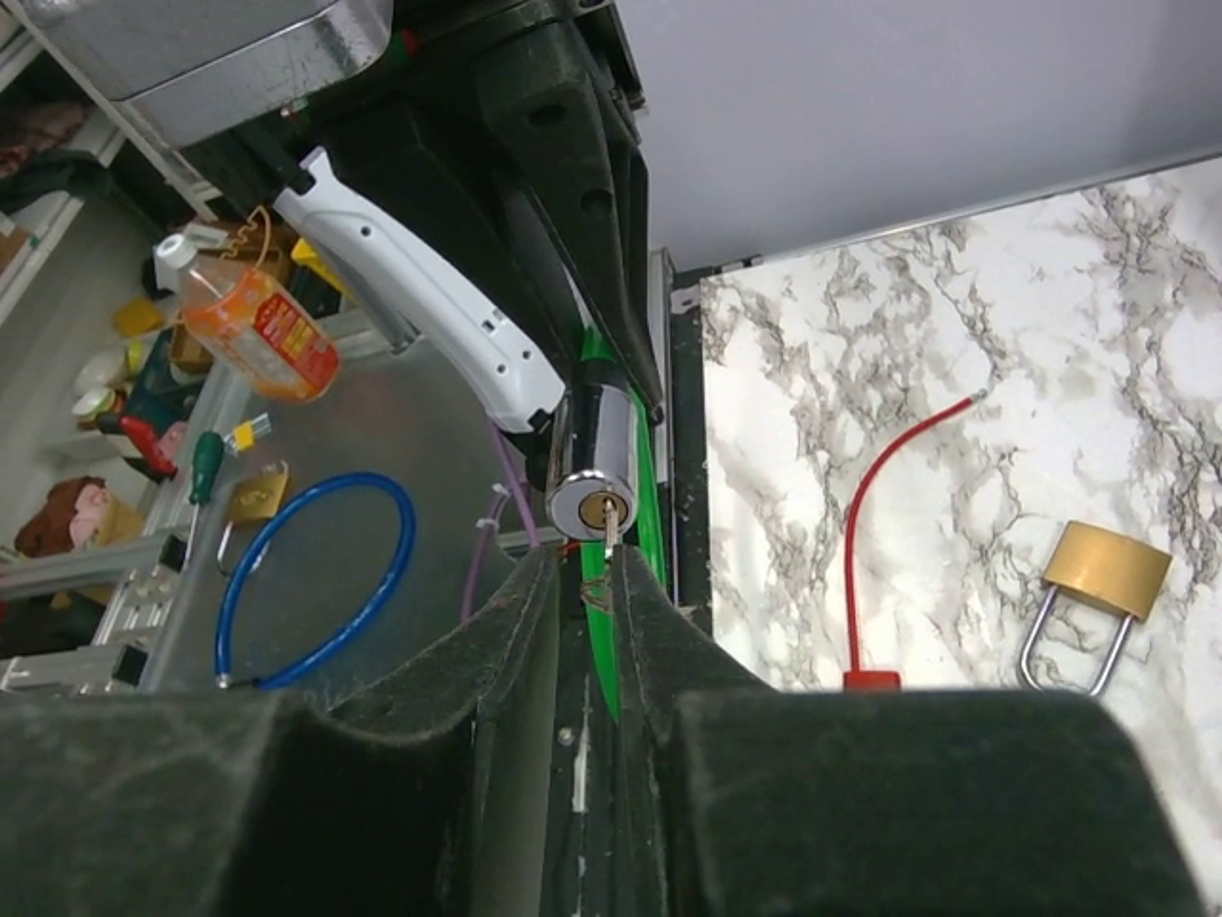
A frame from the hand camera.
Query: Say the depth of the cylinder at (592, 469). Reply in plain English.
Result: The cylinder at (592, 469) appears at a camera distance of 0.169 metres.
Query: Give me the width of the cylinder at (592, 469), please. Reply in plain English.
Result: To grasp the cylinder at (592, 469), the gripper must open about 0.020 metres.
Query: please estimate depth for the brass padlock at (1100, 568)
Reply in plain English.
Result: The brass padlock at (1100, 568) sits 0.442 metres from the camera.
